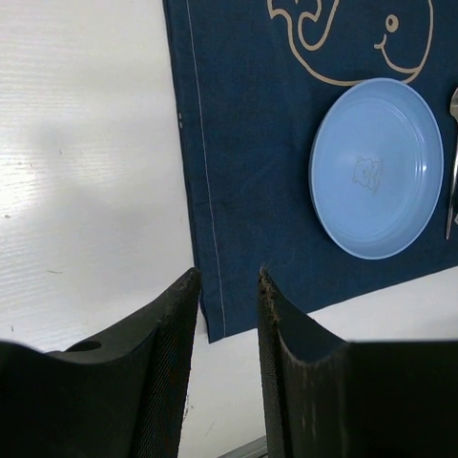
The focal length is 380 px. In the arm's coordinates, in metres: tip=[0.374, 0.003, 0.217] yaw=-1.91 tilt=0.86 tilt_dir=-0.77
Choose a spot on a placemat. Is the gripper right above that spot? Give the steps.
Placemat: at (262, 67)
Spot straight below the gripper: (133, 225)
Error right in the image ≈ 0.124 m
Error up in the image ≈ 0.151 m
Image right, in the arm's axes = (cos(yaw), sin(yaw)) = (cos(-1.91), sin(-1.91)) = (-0.333, -0.943)
Image up, in the arm's axes = (-sin(yaw), cos(yaw)) = (0.943, -0.333)
Move = error right * image right + error up * image up = 0.124 * (-0.333, -0.943) + 0.151 * (0.943, -0.333) = (0.101, -0.167) m
Target = tip + move = (0.374, 0.003) + (0.101, -0.167) = (0.475, -0.164) m
Length of the move = sqrt(0.101^2 + (-0.167)^2) = 0.195 m
Lined up (within 0.02 m)? 0.195 >= 0.02, so no
